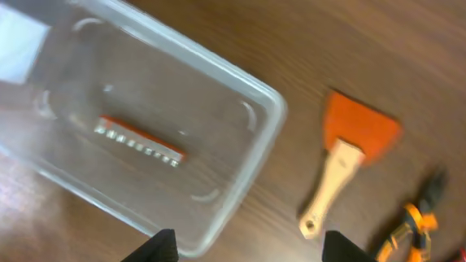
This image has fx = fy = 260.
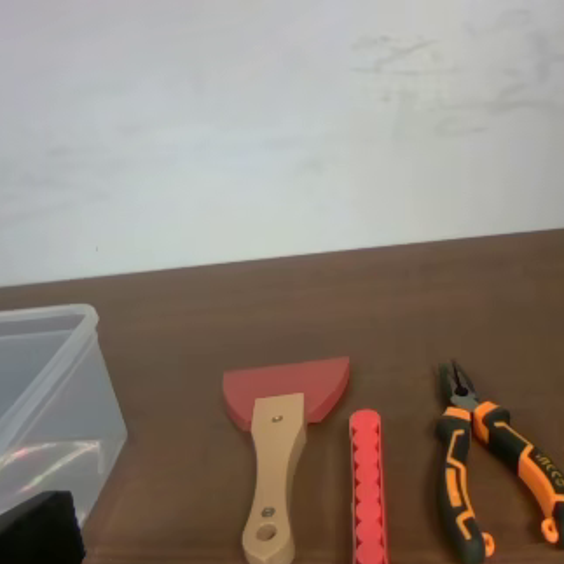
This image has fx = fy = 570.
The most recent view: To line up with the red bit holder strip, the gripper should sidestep right.
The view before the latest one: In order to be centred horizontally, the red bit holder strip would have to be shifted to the right.
